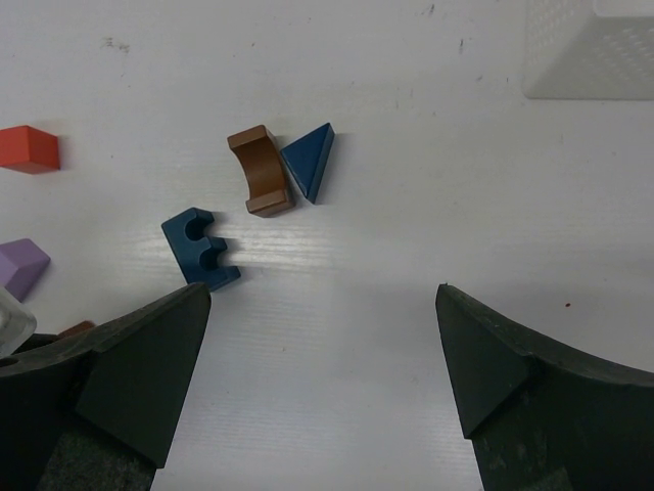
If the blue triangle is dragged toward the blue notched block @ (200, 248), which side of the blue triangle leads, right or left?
left
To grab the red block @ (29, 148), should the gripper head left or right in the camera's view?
left
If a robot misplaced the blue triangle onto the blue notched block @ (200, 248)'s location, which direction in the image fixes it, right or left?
right
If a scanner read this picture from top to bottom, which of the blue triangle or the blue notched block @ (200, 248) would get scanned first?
the blue triangle
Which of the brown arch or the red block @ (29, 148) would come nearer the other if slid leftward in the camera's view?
the brown arch
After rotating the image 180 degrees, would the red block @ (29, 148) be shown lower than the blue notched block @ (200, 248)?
yes
